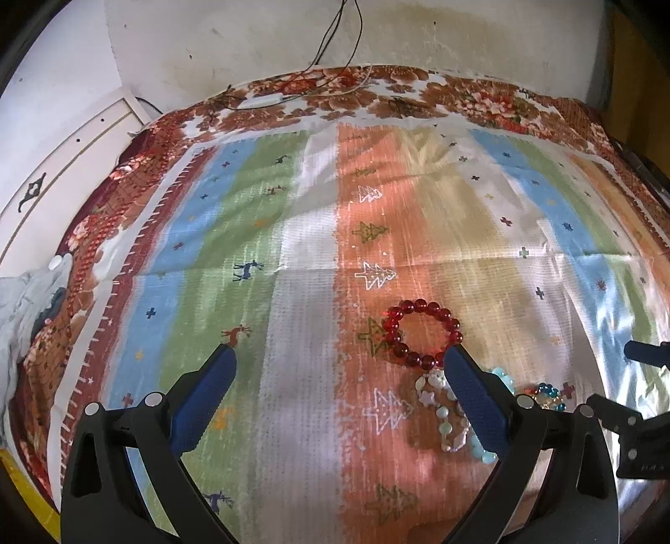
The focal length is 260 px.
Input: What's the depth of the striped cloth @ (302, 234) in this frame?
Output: 307 millimetres.
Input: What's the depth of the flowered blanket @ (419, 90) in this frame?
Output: 602 millimetres.
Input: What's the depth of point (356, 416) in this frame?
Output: 182 millimetres.
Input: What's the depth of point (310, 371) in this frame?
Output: 209 millimetres.
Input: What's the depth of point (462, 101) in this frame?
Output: 578 millimetres.
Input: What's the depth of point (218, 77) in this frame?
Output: 656 millimetres.
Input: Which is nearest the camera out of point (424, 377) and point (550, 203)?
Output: Point (424, 377).
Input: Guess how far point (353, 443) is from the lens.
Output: 169 millimetres.
